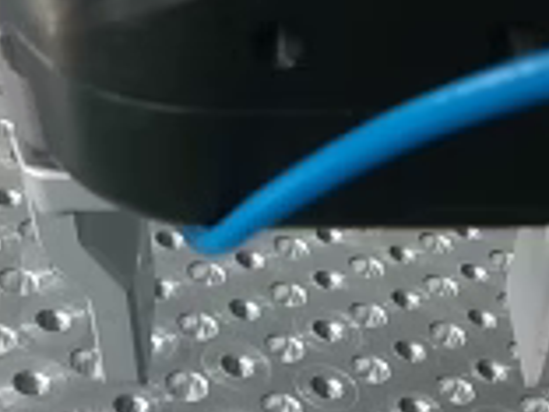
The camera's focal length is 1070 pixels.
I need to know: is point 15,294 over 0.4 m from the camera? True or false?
false
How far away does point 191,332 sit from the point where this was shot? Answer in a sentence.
Point 191,332 sits about 0.233 m away.
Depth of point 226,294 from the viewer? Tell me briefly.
0.246 m from the camera.
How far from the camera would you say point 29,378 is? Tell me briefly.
Somewhere near 0.207 m.
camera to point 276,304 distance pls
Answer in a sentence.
Point 276,304 sits about 0.248 m away.
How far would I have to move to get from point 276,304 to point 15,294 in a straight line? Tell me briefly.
Best guess: 0.060 m.
